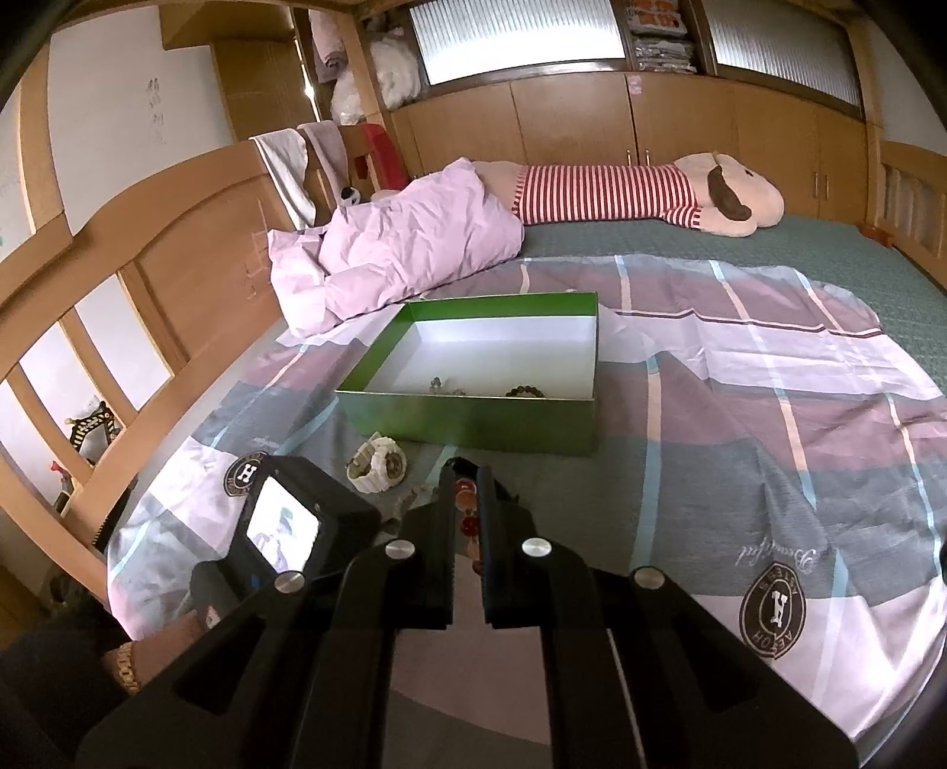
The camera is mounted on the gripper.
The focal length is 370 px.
the striped plush toy seen at column 708, row 193 → the box seen at column 485, row 345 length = 76.5 cm
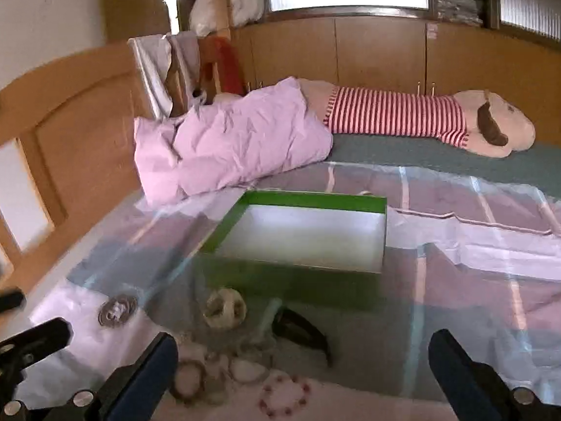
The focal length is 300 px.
the pink quilt seen at column 215, row 146 → the patterned sheet seen at column 510, row 268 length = 72.1 cm
